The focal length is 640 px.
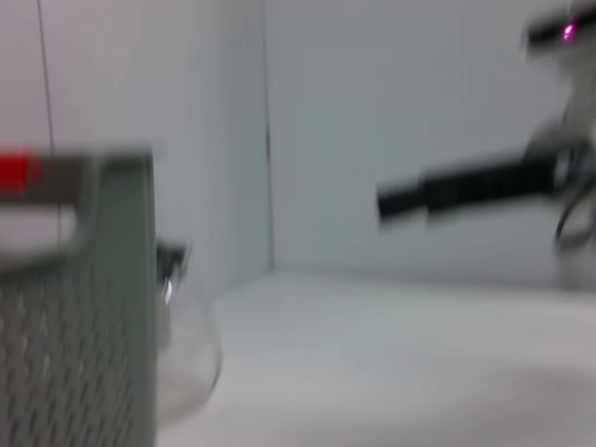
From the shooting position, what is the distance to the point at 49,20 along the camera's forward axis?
22.90 inches

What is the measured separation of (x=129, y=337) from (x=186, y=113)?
0.478 meters

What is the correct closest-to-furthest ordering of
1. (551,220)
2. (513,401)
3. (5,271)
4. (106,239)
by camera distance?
(5,271) → (106,239) → (513,401) → (551,220)

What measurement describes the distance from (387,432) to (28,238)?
0.356 metres

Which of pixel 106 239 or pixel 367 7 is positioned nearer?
pixel 106 239

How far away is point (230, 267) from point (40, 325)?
587mm

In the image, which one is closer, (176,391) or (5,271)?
(5,271)

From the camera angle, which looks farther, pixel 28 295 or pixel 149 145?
pixel 149 145

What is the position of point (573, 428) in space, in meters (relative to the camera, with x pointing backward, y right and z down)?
(-0.442, 0.188, 0.140)

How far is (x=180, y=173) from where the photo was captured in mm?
755

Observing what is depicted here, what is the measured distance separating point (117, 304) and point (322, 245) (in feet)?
2.031

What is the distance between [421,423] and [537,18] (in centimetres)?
54.0

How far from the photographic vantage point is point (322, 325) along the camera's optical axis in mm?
686

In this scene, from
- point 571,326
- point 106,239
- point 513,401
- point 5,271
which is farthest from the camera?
point 571,326

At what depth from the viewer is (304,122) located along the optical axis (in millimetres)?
905

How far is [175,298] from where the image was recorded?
19.34 inches

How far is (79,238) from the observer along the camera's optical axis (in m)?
0.281

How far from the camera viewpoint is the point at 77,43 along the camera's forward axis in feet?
2.006

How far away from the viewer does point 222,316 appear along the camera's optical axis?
73.0 cm

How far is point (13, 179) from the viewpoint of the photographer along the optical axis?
1.394 feet

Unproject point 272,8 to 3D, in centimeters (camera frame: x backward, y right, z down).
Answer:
(-89.9, -3.6, -30.2)

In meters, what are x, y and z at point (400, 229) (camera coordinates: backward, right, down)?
(-0.875, 0.141, 0.008)

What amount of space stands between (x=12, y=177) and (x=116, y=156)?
0.529ft
